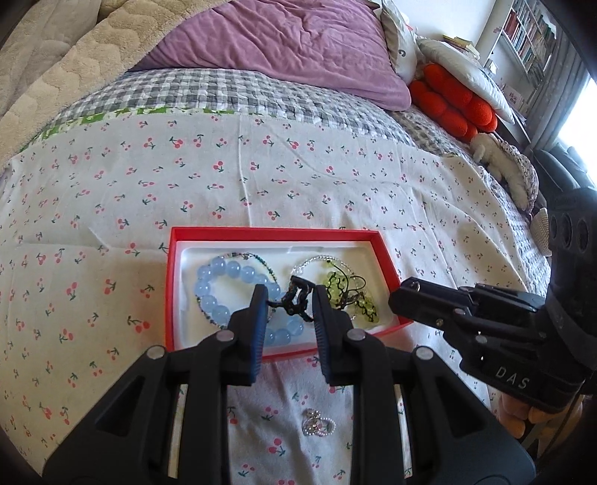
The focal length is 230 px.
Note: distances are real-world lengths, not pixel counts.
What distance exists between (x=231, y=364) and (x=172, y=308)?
0.078 m

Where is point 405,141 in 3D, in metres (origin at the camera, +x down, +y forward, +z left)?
(-0.210, 0.433, -0.261)

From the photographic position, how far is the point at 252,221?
0.743ft

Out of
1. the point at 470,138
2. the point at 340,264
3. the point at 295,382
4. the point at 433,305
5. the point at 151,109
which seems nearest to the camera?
the point at 433,305

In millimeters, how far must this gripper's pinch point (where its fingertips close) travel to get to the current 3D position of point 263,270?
44

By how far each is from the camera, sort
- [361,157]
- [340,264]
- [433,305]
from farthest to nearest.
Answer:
[361,157]
[340,264]
[433,305]

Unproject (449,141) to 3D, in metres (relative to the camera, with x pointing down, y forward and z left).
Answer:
(-0.302, 0.559, -0.519)

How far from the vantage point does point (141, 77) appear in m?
0.286

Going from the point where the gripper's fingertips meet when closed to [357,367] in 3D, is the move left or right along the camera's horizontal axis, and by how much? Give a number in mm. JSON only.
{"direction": "right", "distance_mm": 24}

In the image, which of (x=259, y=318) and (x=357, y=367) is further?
(x=259, y=318)

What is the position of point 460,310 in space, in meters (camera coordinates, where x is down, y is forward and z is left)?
(0.043, 0.099, -0.099)

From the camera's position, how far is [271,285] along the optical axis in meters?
0.160

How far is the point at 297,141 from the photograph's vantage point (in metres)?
0.307

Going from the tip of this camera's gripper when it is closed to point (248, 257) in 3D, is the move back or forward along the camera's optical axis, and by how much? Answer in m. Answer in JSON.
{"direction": "forward", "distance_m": 0.039}

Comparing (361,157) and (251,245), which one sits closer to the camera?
(251,245)

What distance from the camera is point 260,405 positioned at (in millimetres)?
139

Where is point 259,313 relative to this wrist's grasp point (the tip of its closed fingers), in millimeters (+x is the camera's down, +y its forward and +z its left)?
(-1, -37, 12)

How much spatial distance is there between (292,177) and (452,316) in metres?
0.242

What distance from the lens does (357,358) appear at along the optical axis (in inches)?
2.71

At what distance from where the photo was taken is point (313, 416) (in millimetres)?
143

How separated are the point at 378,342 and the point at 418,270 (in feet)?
0.750

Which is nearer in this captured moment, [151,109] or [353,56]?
[151,109]

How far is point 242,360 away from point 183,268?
10.0cm

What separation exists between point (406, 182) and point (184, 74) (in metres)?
0.447

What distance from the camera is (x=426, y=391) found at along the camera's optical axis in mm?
46

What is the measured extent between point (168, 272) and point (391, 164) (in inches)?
14.99

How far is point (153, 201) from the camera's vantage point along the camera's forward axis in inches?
7.74
